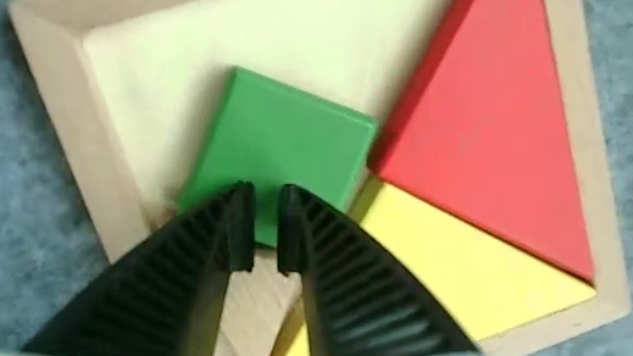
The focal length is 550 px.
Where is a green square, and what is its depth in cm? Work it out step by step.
Position in the image: (281, 144)
Edges: (204, 138), (354, 195)
Size in the image = √((354 − 204)² + (195 − 138)²) = 160 px
True size ≈ 3.7 cm
Depth = focal length × true size / size in the image = 550 × 3.7 / 160 = 12.7 cm
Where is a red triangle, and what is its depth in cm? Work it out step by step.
Position in the image: (492, 121)
Edges: (387, 126), (559, 94)
Size in the image = √((559 − 387)² + (126 − 94)²) = 175 px
True size ≈ 4.2 cm
Depth = focal length × true size / size in the image = 550 × 4.2 / 175 = 13.2 cm
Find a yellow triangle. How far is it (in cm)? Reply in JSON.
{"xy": [455, 272], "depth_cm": 13.5}
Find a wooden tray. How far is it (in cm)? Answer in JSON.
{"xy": [54, 71], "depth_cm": 11.1}
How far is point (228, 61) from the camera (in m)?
0.123
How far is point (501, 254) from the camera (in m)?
0.137
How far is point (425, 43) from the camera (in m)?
0.131
